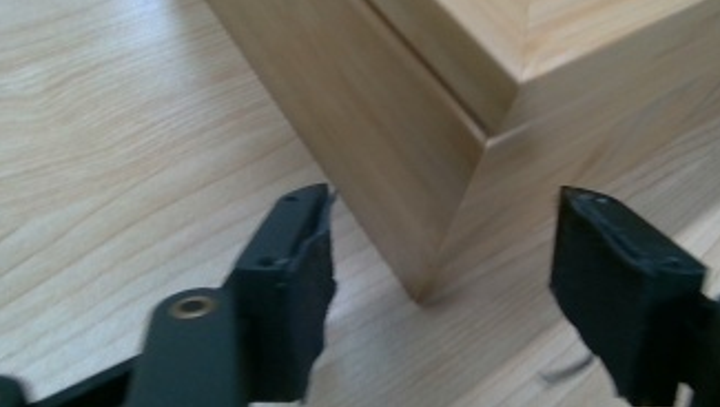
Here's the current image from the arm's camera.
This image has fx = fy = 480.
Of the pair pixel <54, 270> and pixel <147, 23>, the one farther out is pixel <147, 23>.
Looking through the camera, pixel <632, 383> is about 72 millimetres away.
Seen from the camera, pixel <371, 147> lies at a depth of 111 millimetres.
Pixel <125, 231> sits 146 millimetres from the camera.
